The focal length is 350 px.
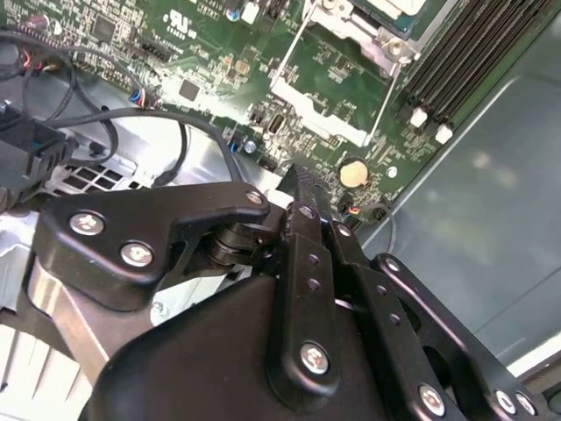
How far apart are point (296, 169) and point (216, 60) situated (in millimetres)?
100

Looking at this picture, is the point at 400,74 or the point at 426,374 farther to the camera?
the point at 400,74

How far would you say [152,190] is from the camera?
89mm

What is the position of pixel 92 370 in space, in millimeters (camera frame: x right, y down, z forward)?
(-33, 29, 61)

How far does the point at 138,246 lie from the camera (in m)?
0.07

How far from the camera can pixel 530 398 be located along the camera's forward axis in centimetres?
8.6

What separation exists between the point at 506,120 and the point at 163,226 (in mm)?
200

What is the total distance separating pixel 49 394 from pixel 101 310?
522mm

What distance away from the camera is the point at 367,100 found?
22.1 centimetres

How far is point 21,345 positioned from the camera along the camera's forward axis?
40.5 cm

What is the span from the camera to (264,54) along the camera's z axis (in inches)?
8.25

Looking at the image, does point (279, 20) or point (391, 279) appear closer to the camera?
point (391, 279)

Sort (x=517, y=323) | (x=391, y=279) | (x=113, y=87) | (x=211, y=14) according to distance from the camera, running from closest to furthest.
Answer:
(x=391, y=279) < (x=517, y=323) < (x=211, y=14) < (x=113, y=87)

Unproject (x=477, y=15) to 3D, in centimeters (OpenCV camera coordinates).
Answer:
(11.2, -10.9, 19.3)

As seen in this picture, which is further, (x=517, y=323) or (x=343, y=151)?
(x=343, y=151)

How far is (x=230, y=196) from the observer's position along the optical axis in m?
0.11

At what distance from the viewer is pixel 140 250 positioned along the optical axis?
70 millimetres

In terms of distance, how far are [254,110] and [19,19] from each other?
148 millimetres

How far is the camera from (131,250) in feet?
0.23

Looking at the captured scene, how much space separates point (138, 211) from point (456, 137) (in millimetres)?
213

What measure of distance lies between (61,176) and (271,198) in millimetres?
166

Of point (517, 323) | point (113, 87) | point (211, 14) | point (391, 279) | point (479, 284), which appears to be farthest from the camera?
point (113, 87)

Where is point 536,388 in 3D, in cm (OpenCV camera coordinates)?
(8.9, 6.2, 11.8)
